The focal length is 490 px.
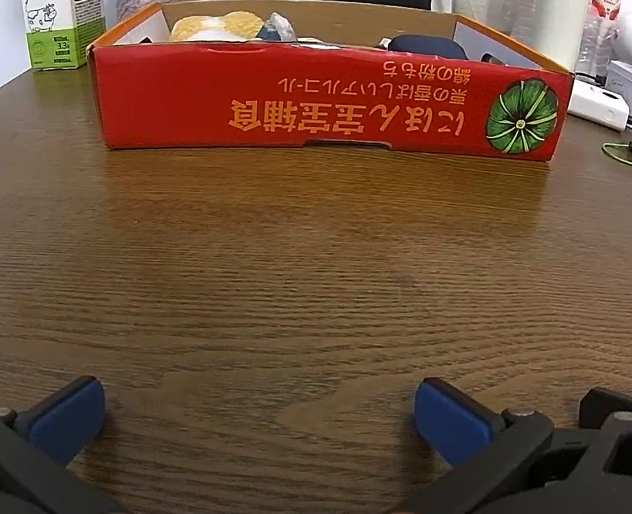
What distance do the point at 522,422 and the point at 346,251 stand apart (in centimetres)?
14.3

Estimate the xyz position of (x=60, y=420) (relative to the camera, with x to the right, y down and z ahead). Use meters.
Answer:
(-0.062, 0.041, 0.103)

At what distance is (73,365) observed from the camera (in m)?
0.159

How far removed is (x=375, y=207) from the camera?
0.261m

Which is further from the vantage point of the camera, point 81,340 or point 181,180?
point 181,180

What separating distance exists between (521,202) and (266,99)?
0.556 feet

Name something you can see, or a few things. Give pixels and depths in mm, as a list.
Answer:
- red cardboard box (332,109): 297 mm
- wooden table (267,272): 211 mm

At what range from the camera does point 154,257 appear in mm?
213

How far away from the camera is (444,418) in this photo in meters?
0.125

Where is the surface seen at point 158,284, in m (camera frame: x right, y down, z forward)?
(-0.067, 0.012, 0.199)

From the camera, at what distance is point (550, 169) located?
1.084 feet

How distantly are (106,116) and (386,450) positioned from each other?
0.255 metres

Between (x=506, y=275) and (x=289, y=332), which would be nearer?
(x=289, y=332)

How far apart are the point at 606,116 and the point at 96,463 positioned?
53.3cm

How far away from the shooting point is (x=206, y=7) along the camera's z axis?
1.452 feet

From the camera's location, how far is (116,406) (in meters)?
0.148

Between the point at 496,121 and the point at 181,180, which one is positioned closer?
the point at 181,180

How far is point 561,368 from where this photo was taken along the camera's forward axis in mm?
177
